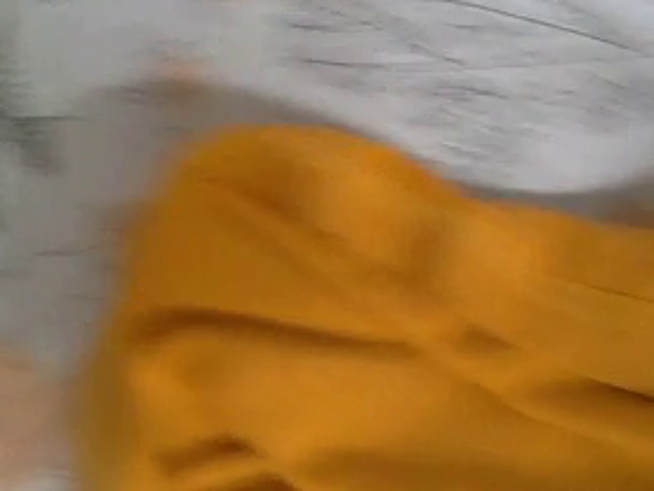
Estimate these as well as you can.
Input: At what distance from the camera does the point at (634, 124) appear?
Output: It's 26.5 cm away.
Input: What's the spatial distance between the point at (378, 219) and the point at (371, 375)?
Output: approx 3.7 cm
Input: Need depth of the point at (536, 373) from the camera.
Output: Looks like 21.9 cm.
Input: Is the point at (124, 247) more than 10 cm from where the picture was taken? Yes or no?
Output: yes
